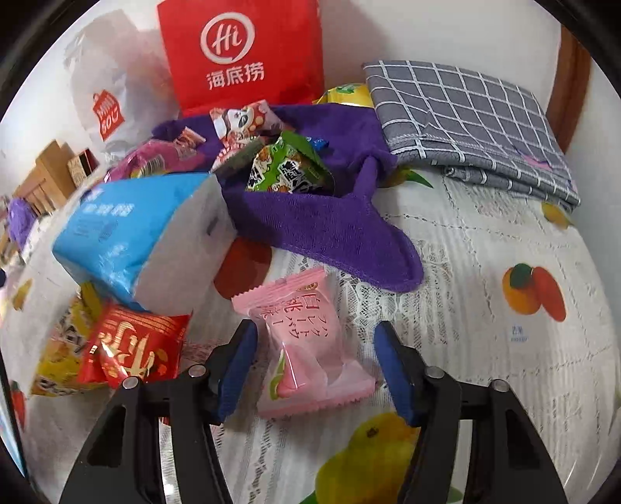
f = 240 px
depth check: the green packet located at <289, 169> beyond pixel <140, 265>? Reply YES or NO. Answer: YES
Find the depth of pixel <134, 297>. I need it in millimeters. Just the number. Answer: 85
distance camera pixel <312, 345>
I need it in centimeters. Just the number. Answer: 9.8
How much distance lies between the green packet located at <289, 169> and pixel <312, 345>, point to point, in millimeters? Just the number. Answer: 116
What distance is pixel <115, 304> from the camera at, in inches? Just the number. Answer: 3.6
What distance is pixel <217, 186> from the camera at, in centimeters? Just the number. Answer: 13.5
